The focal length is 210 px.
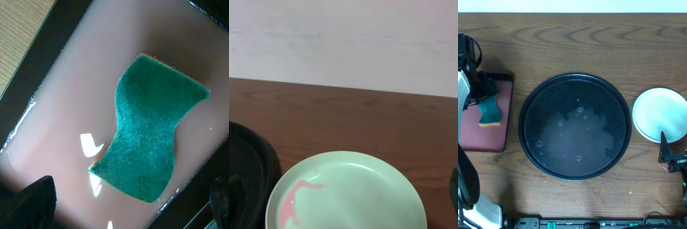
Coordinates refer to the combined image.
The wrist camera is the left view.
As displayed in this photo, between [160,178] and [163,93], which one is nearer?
[163,93]

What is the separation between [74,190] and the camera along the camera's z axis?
0.727 feet

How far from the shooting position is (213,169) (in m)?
0.180

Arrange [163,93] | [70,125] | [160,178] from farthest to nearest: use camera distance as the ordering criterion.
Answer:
[70,125], [160,178], [163,93]

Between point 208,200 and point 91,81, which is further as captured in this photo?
point 91,81

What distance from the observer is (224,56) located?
0.172 metres

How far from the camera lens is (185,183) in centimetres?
20.1

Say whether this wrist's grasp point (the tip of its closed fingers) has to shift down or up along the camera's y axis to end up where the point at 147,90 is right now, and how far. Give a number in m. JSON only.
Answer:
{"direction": "up", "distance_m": 0.053}

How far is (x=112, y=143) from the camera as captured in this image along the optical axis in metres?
0.180

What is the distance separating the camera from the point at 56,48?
0.604ft

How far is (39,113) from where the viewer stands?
20.9cm

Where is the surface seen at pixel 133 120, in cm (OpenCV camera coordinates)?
(1.6, 0.4, 17.0)

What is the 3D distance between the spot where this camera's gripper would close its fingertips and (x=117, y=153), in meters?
0.085

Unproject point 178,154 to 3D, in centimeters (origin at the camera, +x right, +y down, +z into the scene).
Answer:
(6.2, 3.9, 19.7)

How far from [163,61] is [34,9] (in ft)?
0.415

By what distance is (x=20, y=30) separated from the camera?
0.200m

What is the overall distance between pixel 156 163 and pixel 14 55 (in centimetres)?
16.8

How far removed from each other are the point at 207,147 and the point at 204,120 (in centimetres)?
2.7

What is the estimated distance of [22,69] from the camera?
6.58 inches

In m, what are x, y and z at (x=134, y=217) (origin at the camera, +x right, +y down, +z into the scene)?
(0.022, 0.110, 0.218)

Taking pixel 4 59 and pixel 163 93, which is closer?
pixel 163 93

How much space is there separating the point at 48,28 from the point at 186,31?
112mm

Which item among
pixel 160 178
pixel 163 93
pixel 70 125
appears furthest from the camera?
pixel 70 125

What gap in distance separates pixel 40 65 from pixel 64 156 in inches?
3.62

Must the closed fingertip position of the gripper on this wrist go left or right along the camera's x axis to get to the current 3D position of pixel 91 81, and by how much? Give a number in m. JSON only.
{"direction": "left", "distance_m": 0.029}

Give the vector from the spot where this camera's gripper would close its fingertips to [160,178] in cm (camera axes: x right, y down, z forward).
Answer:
(3.4, 2.3, 8.6)
